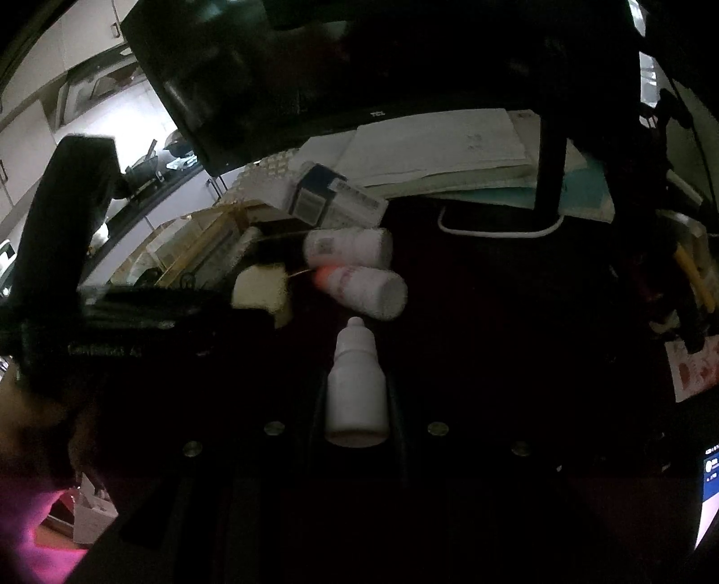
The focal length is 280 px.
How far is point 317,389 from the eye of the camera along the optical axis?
0.330 feet

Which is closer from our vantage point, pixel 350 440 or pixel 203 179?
pixel 350 440

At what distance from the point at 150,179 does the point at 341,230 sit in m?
1.351

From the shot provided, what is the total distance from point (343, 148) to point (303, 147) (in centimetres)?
7.1

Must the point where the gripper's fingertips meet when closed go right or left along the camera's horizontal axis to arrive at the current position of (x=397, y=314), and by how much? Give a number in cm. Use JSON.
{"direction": "right", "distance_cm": 2.1}

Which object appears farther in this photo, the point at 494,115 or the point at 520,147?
the point at 494,115

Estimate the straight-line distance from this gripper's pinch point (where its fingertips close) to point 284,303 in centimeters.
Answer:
7.7

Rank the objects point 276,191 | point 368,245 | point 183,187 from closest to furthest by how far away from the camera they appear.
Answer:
point 368,245
point 276,191
point 183,187

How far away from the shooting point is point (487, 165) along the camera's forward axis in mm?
173

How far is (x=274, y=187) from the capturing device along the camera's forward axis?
0.197m

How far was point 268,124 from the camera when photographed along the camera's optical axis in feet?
1.110

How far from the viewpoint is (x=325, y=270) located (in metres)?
0.181

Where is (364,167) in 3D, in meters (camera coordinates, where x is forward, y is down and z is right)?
(0.239, -0.131, 0.008)

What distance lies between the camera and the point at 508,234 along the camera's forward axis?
14.2 cm

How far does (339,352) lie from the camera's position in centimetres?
12.0

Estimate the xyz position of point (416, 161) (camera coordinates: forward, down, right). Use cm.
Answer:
(21.3, -12.6, 5.2)

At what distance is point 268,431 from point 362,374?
1.71 inches

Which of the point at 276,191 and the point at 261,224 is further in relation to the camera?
the point at 261,224

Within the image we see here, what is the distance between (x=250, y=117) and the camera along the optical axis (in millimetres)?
331

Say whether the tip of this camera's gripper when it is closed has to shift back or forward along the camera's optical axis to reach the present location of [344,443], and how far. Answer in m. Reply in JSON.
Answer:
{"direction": "back", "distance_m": 0.037}

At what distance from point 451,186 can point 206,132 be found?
43.3cm

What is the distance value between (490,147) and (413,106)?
0.472ft

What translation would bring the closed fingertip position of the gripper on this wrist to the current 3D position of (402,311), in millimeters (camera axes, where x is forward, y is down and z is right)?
(25, -33, 25)

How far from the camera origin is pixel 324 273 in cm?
17.8

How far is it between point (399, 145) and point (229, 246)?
0.671 ft

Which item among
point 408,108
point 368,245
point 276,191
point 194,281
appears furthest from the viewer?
point 408,108

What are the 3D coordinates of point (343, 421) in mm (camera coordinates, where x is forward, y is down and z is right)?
(90, 40, -4)
